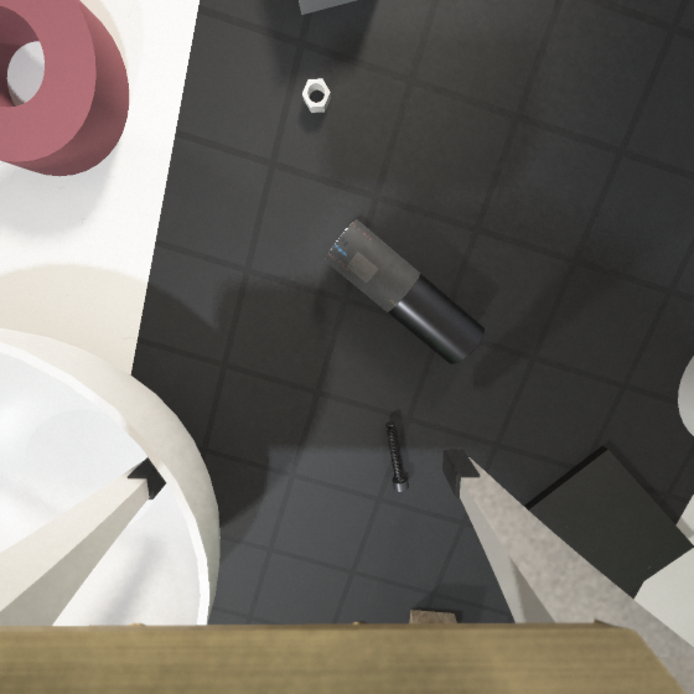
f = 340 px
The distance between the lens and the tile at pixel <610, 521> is 173 mm.
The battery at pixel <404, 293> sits 135 mm from the camera.
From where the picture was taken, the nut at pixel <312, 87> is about 137 mm away.
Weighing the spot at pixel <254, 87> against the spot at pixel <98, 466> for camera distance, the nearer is the spot at pixel <254, 87>.
